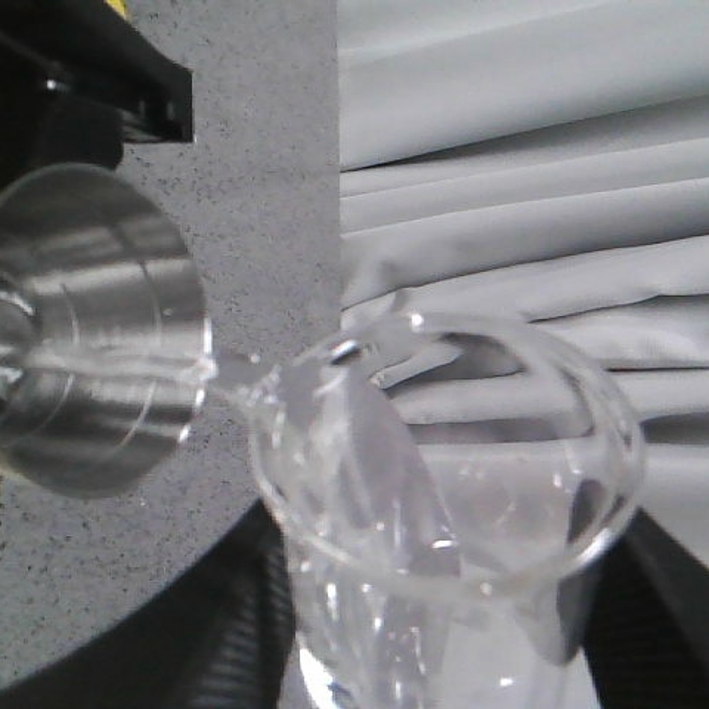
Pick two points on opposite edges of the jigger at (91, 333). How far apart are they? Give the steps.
Real span ≈ 4.6 cm
Edges: (91, 167), (91, 495)
Apparent span = 495 − 167 = 328 px
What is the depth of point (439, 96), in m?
0.598
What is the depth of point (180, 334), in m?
0.121
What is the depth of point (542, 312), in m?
0.528
